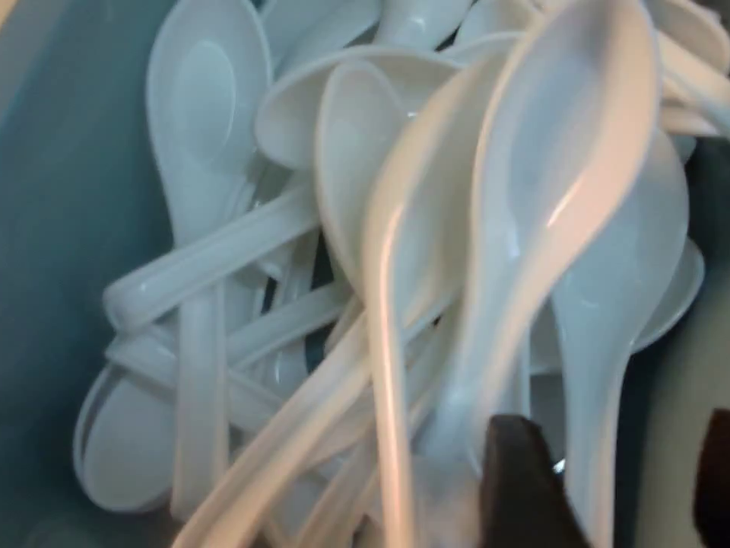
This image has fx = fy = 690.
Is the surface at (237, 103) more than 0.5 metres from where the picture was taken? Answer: No.
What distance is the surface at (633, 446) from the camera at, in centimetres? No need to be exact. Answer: 20
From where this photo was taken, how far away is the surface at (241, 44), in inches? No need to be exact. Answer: 8
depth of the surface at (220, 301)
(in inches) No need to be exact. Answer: 8
